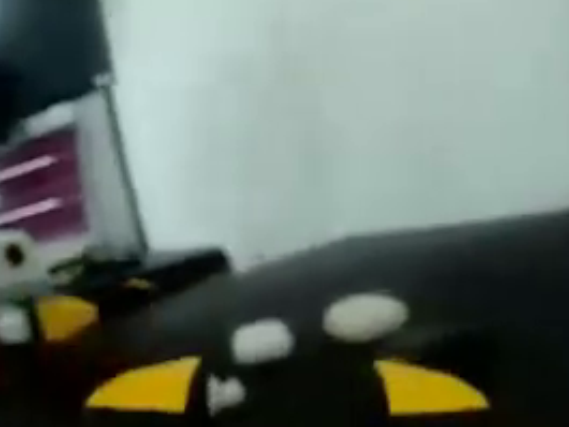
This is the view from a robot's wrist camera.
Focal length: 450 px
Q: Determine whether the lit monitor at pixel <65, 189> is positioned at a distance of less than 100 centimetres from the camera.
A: yes
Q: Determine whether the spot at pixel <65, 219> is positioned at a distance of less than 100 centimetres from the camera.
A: yes
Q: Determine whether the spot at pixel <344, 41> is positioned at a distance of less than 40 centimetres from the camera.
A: no
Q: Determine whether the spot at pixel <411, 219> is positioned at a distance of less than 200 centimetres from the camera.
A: yes
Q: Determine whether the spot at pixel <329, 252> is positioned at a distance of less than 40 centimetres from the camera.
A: no
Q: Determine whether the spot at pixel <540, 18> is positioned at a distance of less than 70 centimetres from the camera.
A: yes
